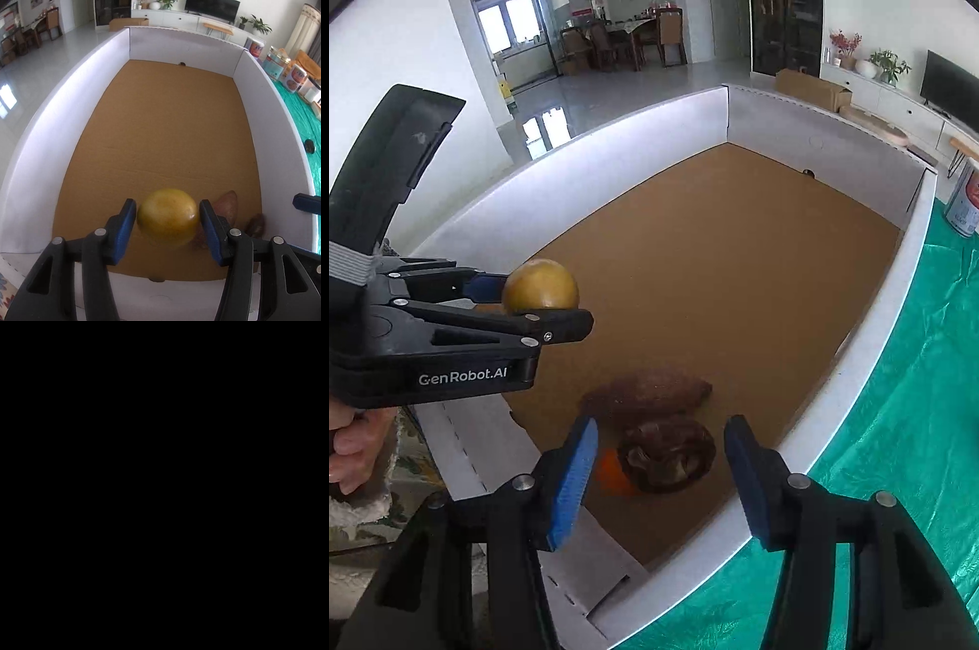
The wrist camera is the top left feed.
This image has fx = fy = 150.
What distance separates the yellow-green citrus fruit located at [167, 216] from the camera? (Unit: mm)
Roughly 76 millimeters from the viewpoint.
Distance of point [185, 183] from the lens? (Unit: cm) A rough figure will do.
Somewhere near 19 centimeters.
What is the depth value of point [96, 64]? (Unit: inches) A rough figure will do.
That's 7 inches.
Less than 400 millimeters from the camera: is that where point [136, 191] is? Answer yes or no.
Yes
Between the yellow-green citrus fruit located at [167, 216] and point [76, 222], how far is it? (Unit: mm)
About 137 millimeters, straight-line.
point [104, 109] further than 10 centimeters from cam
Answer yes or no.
Yes
